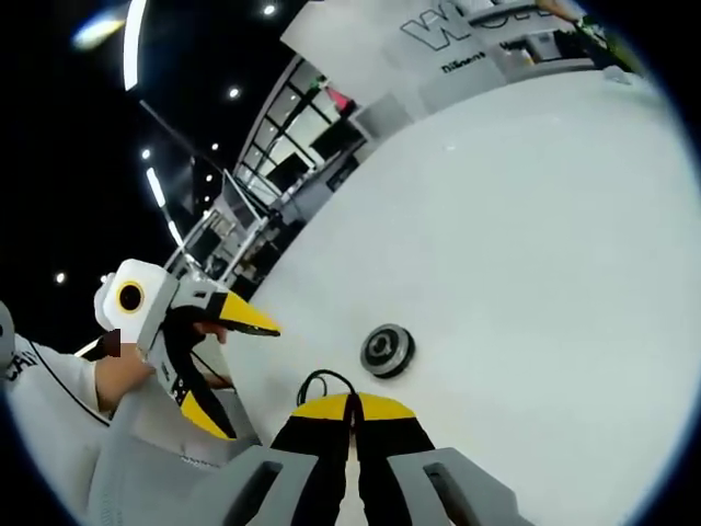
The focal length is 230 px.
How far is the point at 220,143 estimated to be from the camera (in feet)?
10.769

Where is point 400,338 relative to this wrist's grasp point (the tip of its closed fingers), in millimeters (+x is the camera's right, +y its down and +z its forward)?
(31, -19, 40)

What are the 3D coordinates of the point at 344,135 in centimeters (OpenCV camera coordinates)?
(-12.7, -207.7, 285.2)

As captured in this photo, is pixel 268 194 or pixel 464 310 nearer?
pixel 464 310

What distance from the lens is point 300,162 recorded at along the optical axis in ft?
8.799

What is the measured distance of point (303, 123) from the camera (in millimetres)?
3172

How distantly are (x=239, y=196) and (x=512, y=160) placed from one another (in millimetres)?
807

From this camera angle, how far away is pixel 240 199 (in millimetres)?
734

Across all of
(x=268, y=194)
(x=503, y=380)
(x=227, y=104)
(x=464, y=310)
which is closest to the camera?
(x=503, y=380)

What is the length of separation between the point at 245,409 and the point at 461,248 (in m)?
0.342

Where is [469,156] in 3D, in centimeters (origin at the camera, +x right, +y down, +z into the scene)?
(19.8, -21.2, 31.8)

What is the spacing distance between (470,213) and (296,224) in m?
2.540

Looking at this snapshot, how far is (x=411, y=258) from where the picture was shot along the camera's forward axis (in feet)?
0.820

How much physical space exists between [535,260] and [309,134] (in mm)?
4131

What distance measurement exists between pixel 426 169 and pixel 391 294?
300 millimetres

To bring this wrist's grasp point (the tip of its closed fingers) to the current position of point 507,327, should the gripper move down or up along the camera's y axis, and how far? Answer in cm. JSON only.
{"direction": "up", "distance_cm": 3.0}

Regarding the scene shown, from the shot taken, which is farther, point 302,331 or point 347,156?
point 347,156

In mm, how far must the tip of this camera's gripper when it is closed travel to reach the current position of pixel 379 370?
37

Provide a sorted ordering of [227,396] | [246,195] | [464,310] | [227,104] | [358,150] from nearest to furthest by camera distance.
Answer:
1. [464,310]
2. [227,396]
3. [246,195]
4. [358,150]
5. [227,104]

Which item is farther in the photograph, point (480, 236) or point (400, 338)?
point (480, 236)

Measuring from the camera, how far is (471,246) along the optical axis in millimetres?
198

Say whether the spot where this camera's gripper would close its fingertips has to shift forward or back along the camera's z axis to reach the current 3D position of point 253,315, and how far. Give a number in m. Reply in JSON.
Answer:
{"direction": "forward", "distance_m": 0.023}

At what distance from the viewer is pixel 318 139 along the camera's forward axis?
312.7cm

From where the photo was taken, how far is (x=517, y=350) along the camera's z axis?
0.369 feet

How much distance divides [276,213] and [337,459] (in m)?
0.926

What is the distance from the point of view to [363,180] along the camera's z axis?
672 millimetres

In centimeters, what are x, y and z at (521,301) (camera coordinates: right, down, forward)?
(11.7, 1.5, 12.9)
